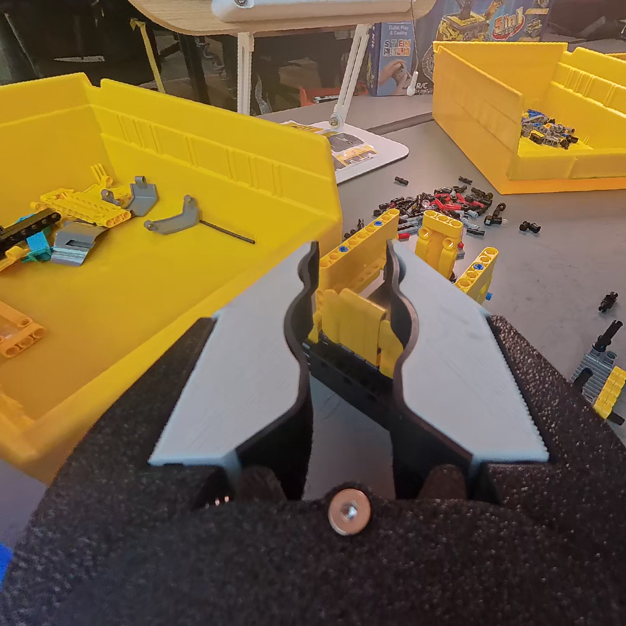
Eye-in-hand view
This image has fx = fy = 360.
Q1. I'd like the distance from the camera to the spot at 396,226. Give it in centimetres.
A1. 21.6 cm.

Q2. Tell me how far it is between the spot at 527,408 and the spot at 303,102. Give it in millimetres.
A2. I'd say 2333 mm.

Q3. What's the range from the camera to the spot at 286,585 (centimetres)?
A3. Roughly 4.9 cm.

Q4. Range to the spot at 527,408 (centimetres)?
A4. That's 6.9 cm.

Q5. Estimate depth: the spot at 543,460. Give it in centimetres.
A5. That's 6.1 cm.

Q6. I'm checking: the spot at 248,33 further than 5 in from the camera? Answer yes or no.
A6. yes

